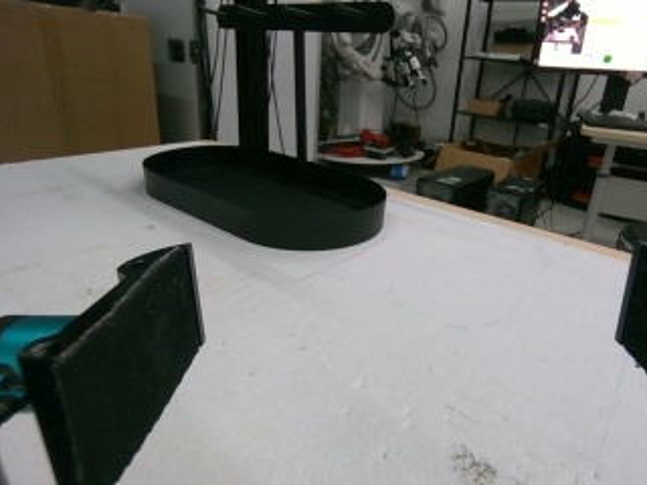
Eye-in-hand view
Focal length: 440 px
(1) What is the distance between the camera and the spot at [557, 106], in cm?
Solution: 266.9 cm
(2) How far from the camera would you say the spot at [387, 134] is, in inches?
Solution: 129.1 in
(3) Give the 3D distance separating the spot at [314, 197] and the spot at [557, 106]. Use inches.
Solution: 109.1 in
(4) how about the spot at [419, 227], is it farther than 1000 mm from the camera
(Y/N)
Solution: N
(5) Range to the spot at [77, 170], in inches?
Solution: 22.2 in
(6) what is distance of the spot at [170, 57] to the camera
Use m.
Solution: 2.263 m
